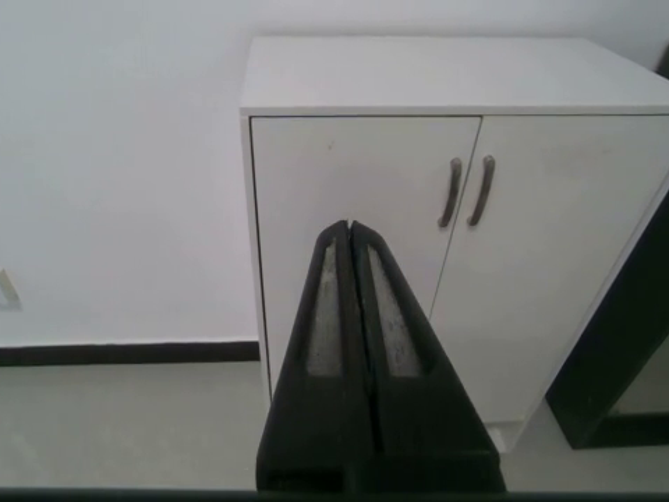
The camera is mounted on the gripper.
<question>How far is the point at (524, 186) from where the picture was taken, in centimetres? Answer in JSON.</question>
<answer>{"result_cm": 48.1}</answer>
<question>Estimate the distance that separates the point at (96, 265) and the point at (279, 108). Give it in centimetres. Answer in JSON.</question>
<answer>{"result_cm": 57.3}</answer>
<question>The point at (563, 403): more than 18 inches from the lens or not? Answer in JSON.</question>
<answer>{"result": true}</answer>
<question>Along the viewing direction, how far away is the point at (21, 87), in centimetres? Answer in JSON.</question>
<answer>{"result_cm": 59.5}</answer>
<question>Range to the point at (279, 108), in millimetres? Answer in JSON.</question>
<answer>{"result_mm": 391}</answer>
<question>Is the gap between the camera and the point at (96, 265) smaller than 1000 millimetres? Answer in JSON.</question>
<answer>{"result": true}</answer>
